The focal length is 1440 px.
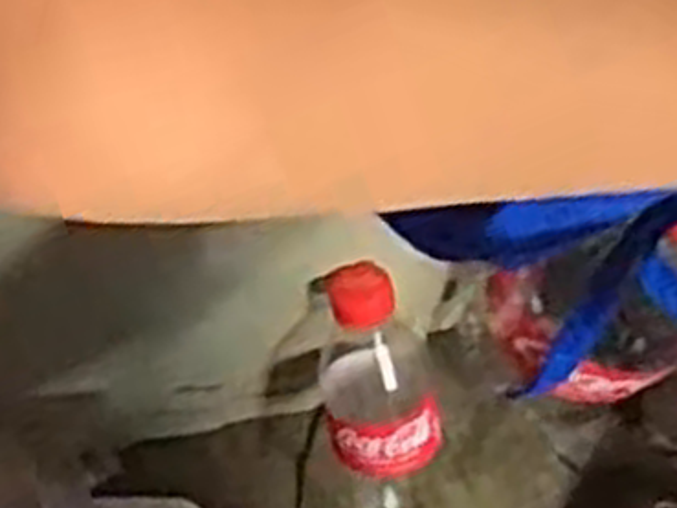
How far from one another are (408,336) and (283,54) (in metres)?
0.474

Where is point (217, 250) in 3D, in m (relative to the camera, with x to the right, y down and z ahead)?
(-0.053, -0.002, 0.627)

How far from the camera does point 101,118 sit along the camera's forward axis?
9.70 inches

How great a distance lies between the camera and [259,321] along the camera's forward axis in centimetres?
68.2

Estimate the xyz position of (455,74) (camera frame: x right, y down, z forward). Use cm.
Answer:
(1.9, -3.0, 23.9)

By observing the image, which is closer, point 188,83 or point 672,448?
point 188,83

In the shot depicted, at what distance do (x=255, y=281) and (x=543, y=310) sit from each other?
0.129 meters

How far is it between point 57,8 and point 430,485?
1.956 ft

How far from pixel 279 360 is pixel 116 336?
0.091 m

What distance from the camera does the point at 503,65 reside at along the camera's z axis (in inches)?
9.34

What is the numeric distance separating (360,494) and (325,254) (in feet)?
0.598

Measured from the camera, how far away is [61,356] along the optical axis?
685 millimetres

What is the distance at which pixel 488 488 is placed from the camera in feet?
2.597

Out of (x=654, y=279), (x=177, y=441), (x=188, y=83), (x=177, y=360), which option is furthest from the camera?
(x=177, y=441)

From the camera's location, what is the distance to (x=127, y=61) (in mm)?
237

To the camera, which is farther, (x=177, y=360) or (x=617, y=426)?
(x=617, y=426)

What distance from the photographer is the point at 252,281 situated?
650 millimetres

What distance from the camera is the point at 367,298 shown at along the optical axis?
2.112 ft

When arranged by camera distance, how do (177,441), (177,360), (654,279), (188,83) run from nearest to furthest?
(188,83)
(654,279)
(177,360)
(177,441)

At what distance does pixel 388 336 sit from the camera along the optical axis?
2.302 feet

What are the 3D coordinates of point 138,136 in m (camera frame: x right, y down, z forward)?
(-0.035, -0.021, 0.251)
